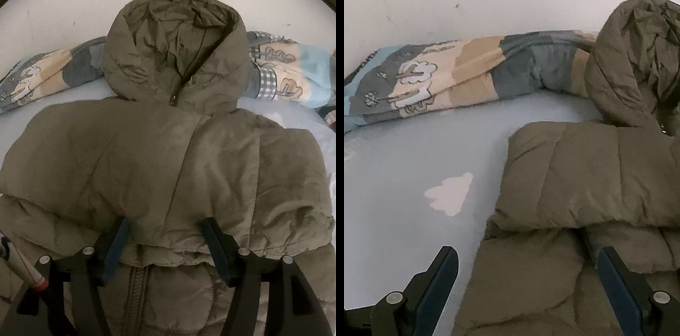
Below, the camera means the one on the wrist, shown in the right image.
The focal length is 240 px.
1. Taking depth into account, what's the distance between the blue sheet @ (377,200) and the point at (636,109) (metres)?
0.460 metres
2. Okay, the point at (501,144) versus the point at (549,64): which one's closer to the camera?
the point at (501,144)
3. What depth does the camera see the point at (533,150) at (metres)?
0.272 metres
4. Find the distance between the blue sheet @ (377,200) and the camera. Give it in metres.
0.350 metres
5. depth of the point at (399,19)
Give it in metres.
0.844 metres
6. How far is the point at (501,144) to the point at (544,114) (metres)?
0.128 metres
